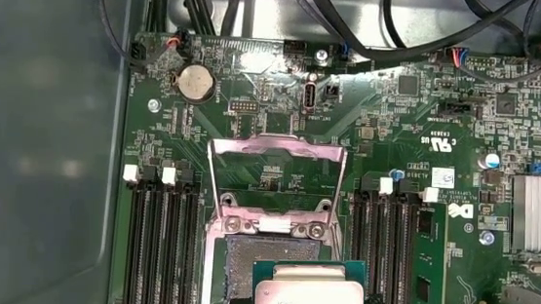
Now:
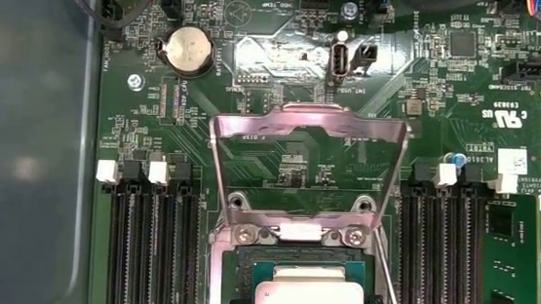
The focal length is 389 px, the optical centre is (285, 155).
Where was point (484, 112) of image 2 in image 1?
[423, 138]
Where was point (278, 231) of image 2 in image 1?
[257, 224]
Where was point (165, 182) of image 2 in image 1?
[173, 183]
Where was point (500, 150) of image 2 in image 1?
[433, 168]
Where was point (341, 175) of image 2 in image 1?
[309, 183]
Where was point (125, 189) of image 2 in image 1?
[143, 187]
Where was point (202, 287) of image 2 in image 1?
[198, 264]
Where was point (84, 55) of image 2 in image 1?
[116, 83]
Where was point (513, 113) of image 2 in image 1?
[445, 140]
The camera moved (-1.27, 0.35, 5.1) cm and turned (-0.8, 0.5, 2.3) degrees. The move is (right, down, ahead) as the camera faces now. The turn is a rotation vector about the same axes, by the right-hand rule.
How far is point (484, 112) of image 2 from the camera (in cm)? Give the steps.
Same point in image 1: (423, 138)
Lens distortion: small
With the camera's turn undone = (423, 138) rotated by (0.8, -0.5, -2.3) degrees = (418, 127)
Parallax in x = 418 − 484 = -66 px
Pixels from centre = 418 − 285 = 133 px
Depth = (focal length × move right − pixels from centre × move ahead) / parallax = (389 × (-1.27) − 133 × 5.1) / (-66) = (-494.03 − 678.3) / (-66) = -1172.33 / (-66) = 17.8 cm
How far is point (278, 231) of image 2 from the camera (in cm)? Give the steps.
Same point in image 1: (257, 224)
Lens distortion: small
With the camera's turn undone = (257, 224) rotated by (0.8, -0.5, -2.3) degrees = (256, 220)
Parallax in x = 256 − 278 = -22 px
Pixels from centre = 256 − 285 = -29 px
Depth = (focal length × move right − pixels from centre × move ahead) / parallax = (389 × (-1.27) − (-29) × 5.1) / (-22) = (-494.03 − (-147.9)) / (-22) = -346.13 / (-22) = 15.7 cm
